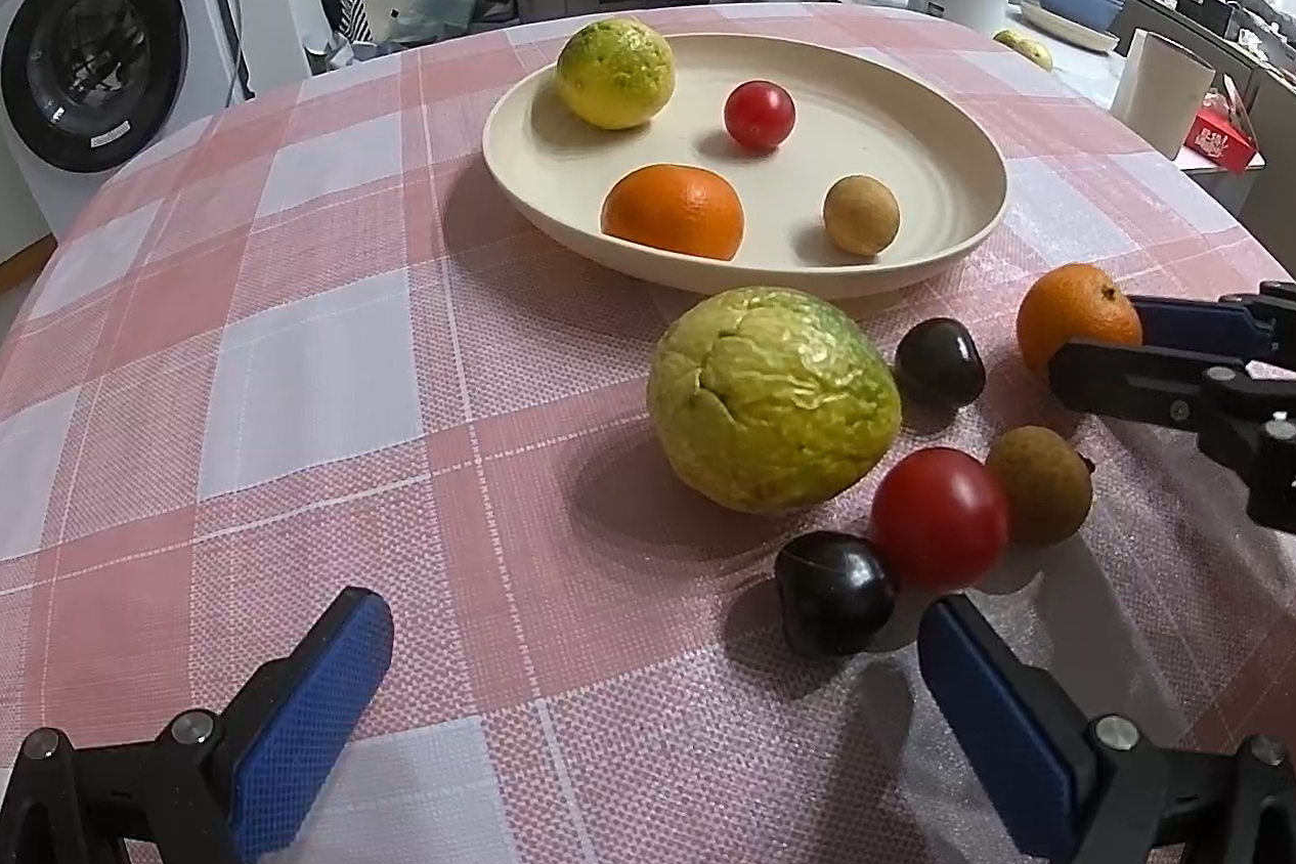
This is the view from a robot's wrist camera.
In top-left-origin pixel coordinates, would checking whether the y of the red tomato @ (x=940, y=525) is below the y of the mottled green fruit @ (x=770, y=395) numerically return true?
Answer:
No.
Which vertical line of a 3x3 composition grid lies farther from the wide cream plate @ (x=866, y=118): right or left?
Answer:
Left.
